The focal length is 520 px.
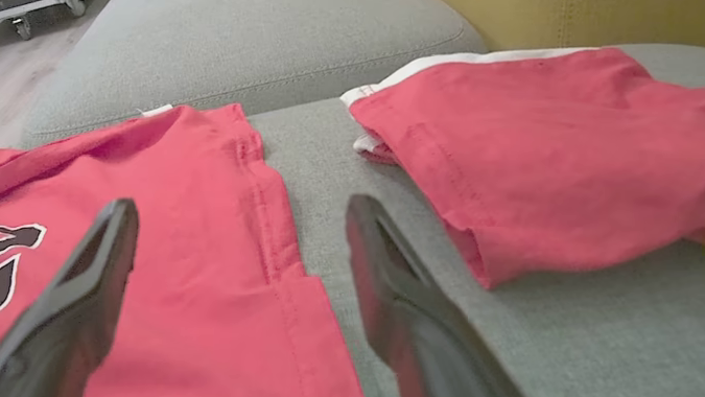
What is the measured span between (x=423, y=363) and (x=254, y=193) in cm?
19.1

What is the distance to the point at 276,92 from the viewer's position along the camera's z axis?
543 millimetres

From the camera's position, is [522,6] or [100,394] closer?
[100,394]

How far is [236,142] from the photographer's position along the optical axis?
314 mm

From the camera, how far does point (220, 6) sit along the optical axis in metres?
0.667

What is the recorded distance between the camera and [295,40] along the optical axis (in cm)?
57.1

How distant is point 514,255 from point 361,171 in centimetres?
11.1

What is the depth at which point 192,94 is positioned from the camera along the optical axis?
532 millimetres

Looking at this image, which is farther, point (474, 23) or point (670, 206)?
point (474, 23)

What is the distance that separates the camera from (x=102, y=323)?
0.262 feet

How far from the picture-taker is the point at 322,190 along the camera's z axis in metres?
0.275

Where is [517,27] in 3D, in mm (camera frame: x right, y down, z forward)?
(170, -181, 585)

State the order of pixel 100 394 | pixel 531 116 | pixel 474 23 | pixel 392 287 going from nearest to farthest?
pixel 392 287 < pixel 100 394 < pixel 531 116 < pixel 474 23

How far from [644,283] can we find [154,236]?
20.1 cm

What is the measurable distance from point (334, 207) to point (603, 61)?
0.548ft

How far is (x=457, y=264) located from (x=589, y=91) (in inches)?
5.22

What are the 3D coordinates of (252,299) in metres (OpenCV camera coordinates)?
(-0.038, 0.039, 0.195)

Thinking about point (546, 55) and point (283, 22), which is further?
point (283, 22)

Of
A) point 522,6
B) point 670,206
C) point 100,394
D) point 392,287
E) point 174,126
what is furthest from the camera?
point 522,6

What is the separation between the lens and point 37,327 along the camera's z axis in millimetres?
69

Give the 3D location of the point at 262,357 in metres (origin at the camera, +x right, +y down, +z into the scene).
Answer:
(-0.030, 0.053, 0.172)

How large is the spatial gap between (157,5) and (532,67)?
63.7 cm

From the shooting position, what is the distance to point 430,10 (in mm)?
619
